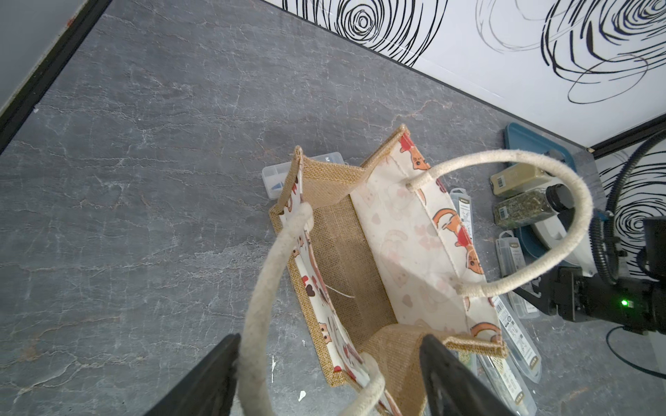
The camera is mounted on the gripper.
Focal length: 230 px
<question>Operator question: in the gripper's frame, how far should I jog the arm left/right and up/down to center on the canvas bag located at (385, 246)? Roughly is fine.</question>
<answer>7 cm to the right; 10 cm down</answer>
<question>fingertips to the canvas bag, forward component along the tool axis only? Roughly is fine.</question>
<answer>~20 cm</answer>
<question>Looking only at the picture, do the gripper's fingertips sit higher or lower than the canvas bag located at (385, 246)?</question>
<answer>lower</answer>
